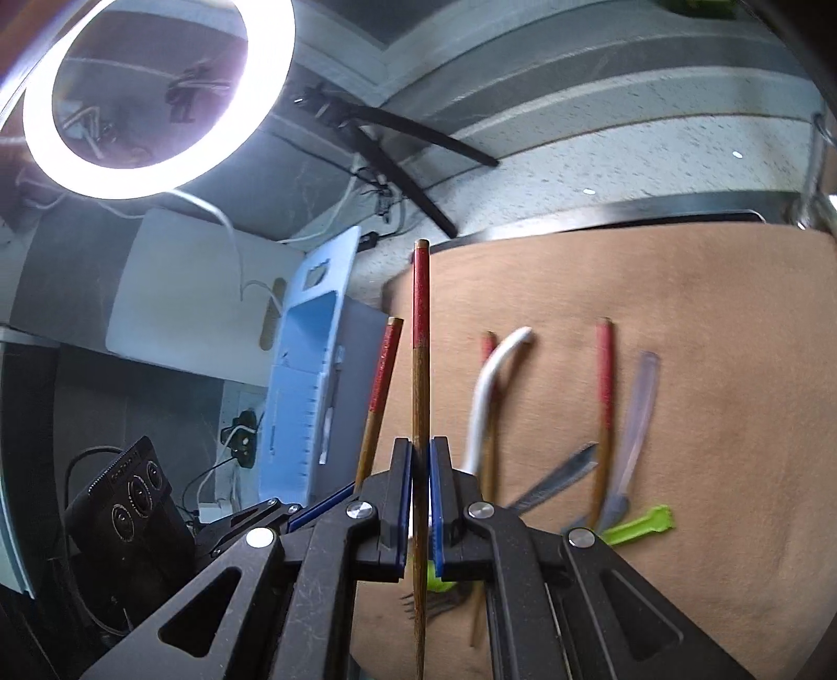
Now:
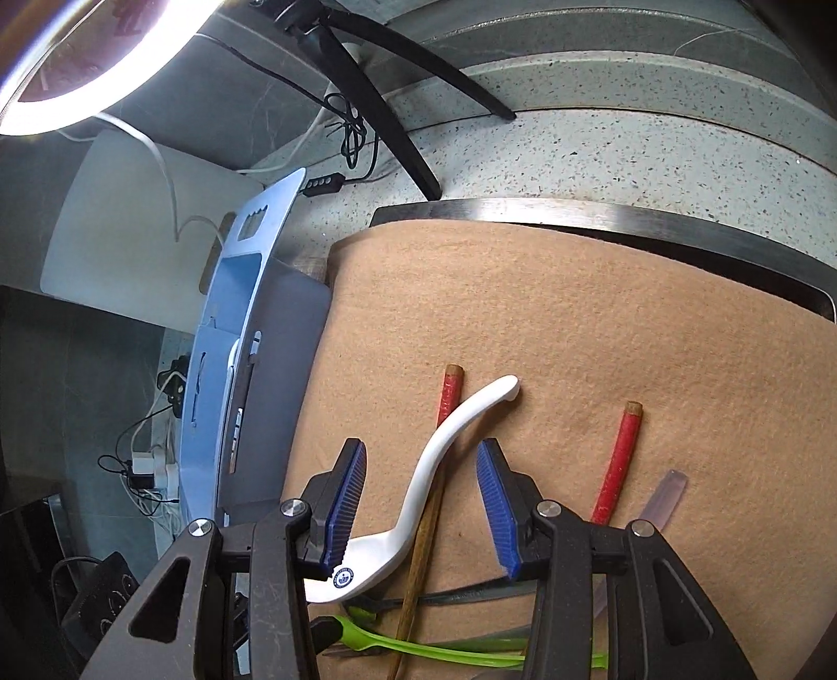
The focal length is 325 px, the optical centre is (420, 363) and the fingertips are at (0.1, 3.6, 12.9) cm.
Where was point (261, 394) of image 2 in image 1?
[348, 392]
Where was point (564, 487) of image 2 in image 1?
[576, 388]
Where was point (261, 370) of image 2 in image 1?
[346, 374]
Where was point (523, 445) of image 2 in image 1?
[543, 368]
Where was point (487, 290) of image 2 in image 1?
[499, 281]
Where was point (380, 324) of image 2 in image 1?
[433, 322]
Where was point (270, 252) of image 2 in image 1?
[343, 286]
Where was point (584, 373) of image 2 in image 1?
[568, 312]
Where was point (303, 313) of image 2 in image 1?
[369, 331]
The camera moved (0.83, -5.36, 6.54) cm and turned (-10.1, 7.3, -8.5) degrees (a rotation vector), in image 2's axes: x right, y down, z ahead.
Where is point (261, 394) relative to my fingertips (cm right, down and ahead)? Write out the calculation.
Match in image 1: (348, 392)
Lens distortion: small
Without the rotation = (348, 392) rotated by (10.1, -7.3, 8.5) degrees = (303, 320)
Parallax in y = 320 - 394 = -74 px
Pixels from centre = 320 - 363 = -43 px
Depth = (focal length * move down - pixels from centre * move ahead) / parallax = (325 * (-5.36) - (-43) * 6.54) / (-74) = (-1742 - (-281.22)) / (-74) = -1460.78 / (-74) = 19.7 cm
Right of the camera ~ -10.5 cm
Down from the camera ~ 2.0 cm
From the fingertips = (right, down, depth) - fingertips = (-10.5, 2.0, 19.7) - (0.1, 3.6, 12.9) = (-10.6, -1.6, 6.8) cm
Between the fingers? no
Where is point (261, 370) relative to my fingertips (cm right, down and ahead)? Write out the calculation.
Match in image 1: (346, 374)
Lens distortion: small
Without the rotation = (346, 374) rotated by (10.1, -7.3, 8.5) degrees = (303, 301)
Parallax in y = 301 - 370 = -69 px
Pixels from centre = 301 - 363 = -62 px
Depth = (focal length * move down - pixels from centre * move ahead) / parallax = (325 * (-5.36) - (-62) * 6.54) / (-69) = (-1742 - (-405.48)) / (-69) = -1336.52 / (-69) = 19.4 cm
Right of the camera ~ -10.4 cm
Down from the camera ~ 0.4 cm
From the fingertips = (right, down, depth) - fingertips = (-10.4, 0.4, 19.4) - (0.1, 3.6, 12.9) = (-10.5, -3.2, 6.5) cm
Between the fingers? no
